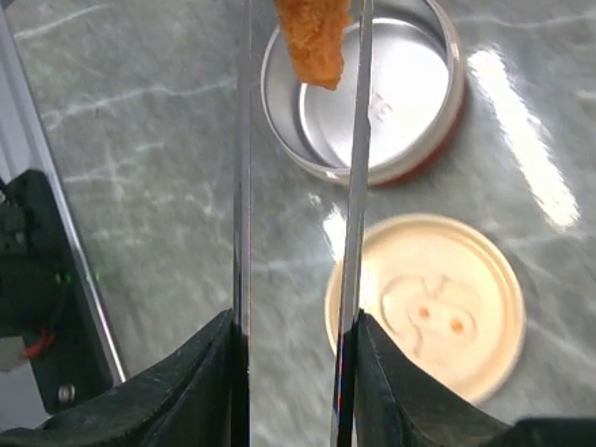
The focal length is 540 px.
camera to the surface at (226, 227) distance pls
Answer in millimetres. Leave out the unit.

387

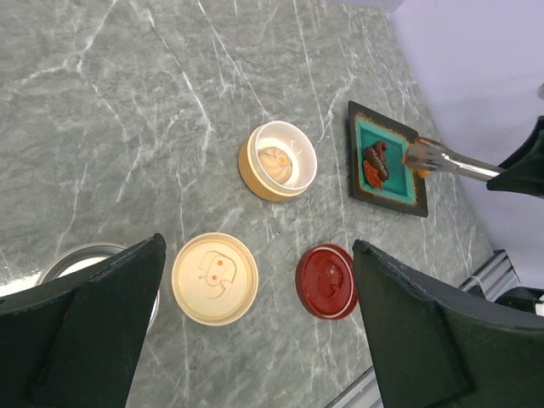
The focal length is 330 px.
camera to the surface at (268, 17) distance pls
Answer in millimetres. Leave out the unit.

636

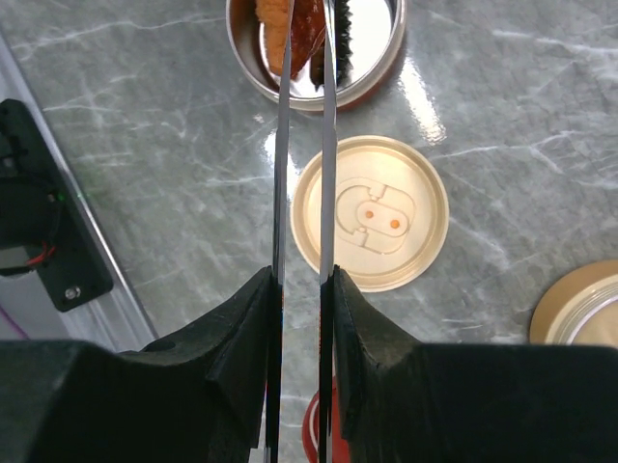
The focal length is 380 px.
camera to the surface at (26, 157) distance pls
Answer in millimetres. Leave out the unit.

351

